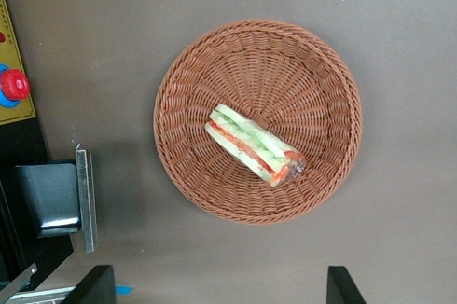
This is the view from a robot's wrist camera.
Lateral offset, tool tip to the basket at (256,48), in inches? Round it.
right: 1 in
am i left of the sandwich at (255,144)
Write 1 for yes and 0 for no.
1
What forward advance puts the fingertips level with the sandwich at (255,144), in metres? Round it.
0.32 m
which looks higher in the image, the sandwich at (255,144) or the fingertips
the sandwich at (255,144)
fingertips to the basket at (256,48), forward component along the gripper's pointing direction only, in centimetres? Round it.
38 cm
